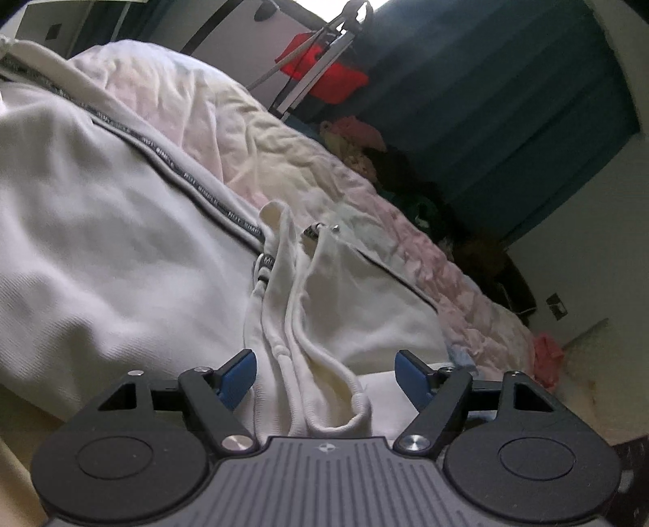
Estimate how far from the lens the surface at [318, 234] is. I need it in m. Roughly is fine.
0.29 meters
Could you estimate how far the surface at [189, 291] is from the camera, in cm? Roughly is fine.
18 centimeters
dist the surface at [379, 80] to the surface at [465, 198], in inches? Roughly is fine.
33 inches
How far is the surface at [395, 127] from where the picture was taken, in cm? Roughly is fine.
140 centimeters
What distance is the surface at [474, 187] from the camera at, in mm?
1587 millimeters
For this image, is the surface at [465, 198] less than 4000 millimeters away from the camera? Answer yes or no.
Yes
